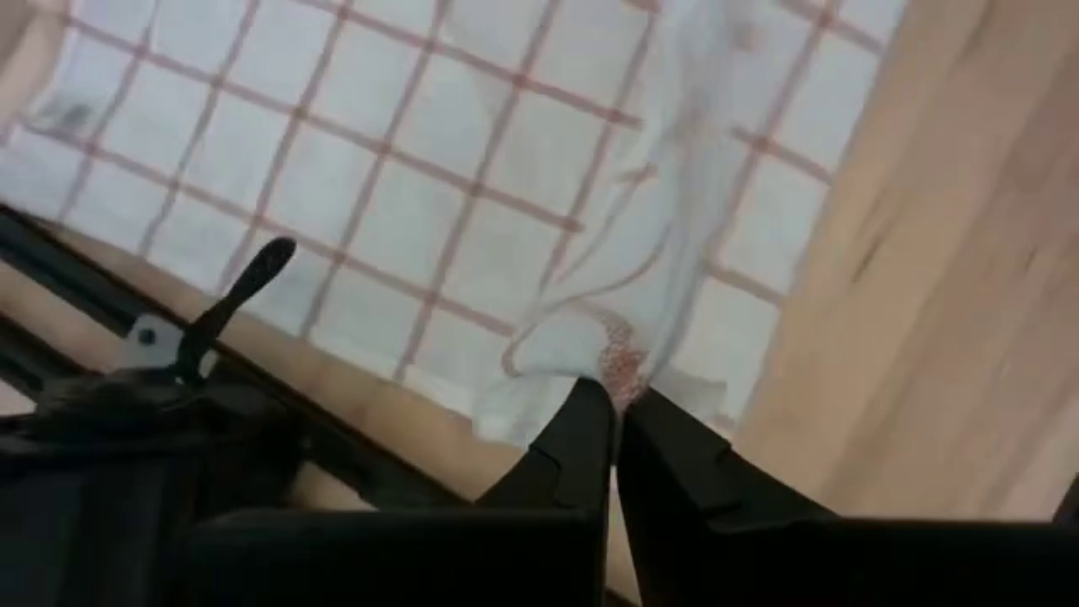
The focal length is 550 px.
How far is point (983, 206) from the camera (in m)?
0.284
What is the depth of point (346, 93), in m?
0.308
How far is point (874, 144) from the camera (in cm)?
28.9
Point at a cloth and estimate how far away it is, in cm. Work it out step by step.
Pixel: (526, 161)
Edge pixels: (58, 221), (813, 221)
Span in pixels = 813 - 58 = 755 px
True span: about 42.7 cm
Distance from the camera = focal length * true span / span in pixels = 550 * 42.7 / 755 = 31.1 cm
